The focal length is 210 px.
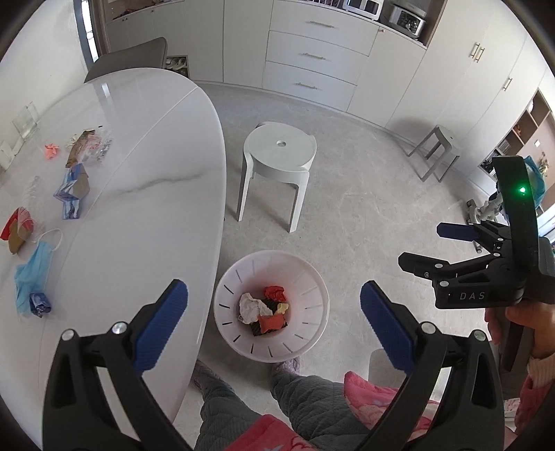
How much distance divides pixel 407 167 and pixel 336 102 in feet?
2.673

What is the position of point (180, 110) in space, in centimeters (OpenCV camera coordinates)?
(-18.3, -22.9, 35.0)

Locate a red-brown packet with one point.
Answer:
(19,224)

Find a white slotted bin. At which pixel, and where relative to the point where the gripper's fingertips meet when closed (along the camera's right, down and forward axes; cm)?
(312, 288), offset (9.4, 11.4, 35.9)

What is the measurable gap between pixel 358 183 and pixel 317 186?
0.986 ft

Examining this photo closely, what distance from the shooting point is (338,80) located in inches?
54.14

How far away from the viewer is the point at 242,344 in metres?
0.431

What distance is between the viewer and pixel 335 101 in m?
1.561

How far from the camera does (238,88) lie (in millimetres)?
1684

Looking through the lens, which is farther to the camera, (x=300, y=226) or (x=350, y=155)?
(x=350, y=155)

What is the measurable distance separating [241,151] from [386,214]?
1.005 metres

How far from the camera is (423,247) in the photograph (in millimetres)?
1137

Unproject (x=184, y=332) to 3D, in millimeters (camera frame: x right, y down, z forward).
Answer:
(-94, 113, 193)

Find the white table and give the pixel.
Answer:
[146, 226]

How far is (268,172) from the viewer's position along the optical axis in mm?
739

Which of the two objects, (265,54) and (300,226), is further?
(265,54)

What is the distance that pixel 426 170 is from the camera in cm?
150.3

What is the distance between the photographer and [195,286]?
218mm

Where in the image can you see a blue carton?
(71,193)

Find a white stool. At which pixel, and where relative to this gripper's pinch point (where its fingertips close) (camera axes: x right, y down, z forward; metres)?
[279,153], offset (0.023, -0.300, 0.616)

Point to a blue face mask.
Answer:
(31, 274)

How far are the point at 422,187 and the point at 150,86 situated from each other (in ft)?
5.929

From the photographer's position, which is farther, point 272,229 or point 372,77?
point 372,77
